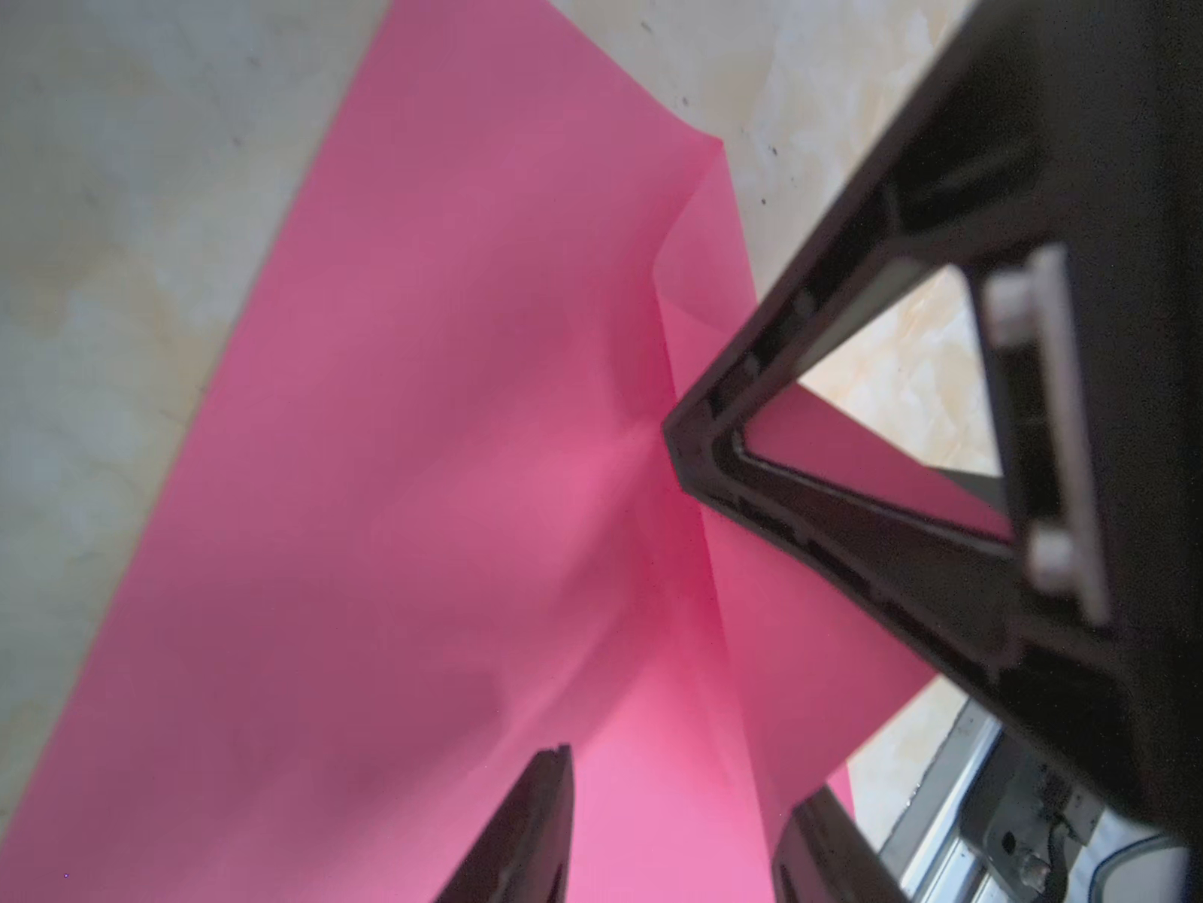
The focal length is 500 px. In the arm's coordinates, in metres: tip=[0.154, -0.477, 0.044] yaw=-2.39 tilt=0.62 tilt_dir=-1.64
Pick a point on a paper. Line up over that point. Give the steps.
Paper: pixel (432, 581)
Going straight down, the gripper lands at: (598, 697)
Error right in the image ~ -0.035 m
Error up in the image ~ 0.030 m
Image right, in the arm's axes = (cos(yaw), sin(yaw)) = (cos(-2.39), sin(-2.39)) = (-0.731, -0.683)
Image up, in the arm's axes = (-sin(yaw), cos(yaw)) = (0.683, -0.731)
Move = error right * image right + error up * image up = -0.035 * (-0.731, -0.683) + 0.030 * (0.683, -0.731) = (0.046, 0.002) m
New position = tip + move = (0.154, -0.477) + (0.046, 0.002) = (0.200, -0.475) m
Length of the move = sqrt(0.046**2 + 0.002**2) = 0.046 m
Already lined up (within 0.02 m)? 0.046 >= 0.02, so no
